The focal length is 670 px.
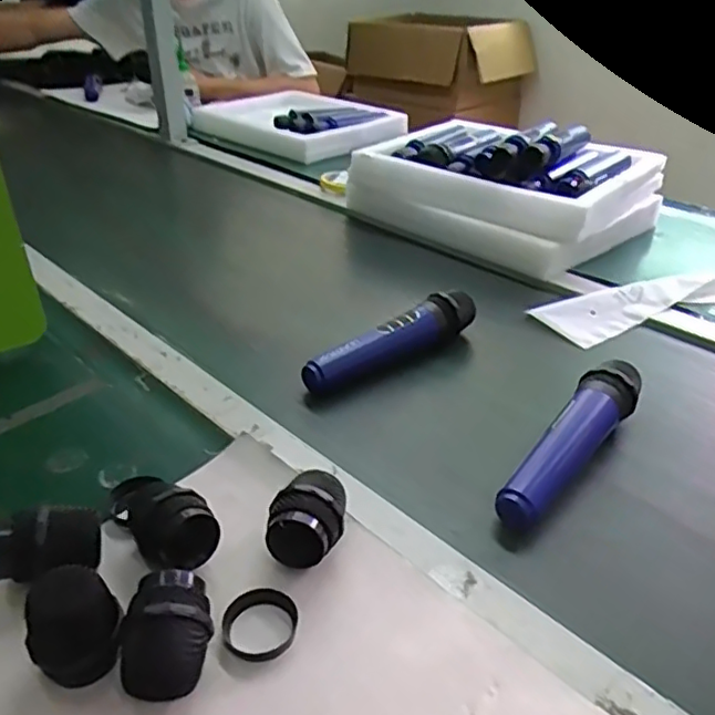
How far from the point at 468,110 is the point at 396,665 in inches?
93.07

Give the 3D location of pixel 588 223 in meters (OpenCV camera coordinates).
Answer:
(0.276, -0.161, 0.806)

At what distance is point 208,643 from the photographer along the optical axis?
1.239 feet

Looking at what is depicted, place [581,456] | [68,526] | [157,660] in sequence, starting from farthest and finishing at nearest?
[581,456] → [68,526] → [157,660]

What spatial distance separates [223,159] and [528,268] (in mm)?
767

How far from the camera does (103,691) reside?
375 mm

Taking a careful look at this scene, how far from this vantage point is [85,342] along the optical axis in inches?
26.20

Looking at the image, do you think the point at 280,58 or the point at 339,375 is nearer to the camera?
the point at 339,375

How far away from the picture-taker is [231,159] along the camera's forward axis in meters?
1.341

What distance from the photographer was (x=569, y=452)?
1.666ft

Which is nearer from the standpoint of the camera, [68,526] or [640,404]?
[68,526]

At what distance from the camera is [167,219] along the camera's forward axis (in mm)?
1094

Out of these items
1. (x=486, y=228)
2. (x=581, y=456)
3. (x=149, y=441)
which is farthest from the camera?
(x=486, y=228)

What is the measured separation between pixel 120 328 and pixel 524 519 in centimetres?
45.5

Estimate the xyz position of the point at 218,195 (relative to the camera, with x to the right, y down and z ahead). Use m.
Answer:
(-0.275, -0.321, 1.337)

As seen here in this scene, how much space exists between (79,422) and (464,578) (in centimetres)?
35.5

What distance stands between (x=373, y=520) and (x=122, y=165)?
81.2 centimetres

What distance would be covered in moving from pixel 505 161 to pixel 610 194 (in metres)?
0.141

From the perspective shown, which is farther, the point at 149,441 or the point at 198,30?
the point at 198,30

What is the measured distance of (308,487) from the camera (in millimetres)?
430

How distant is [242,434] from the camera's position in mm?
534

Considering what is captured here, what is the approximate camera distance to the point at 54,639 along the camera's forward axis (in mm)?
354

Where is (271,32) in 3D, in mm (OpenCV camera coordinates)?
(-201, -762, 1582)
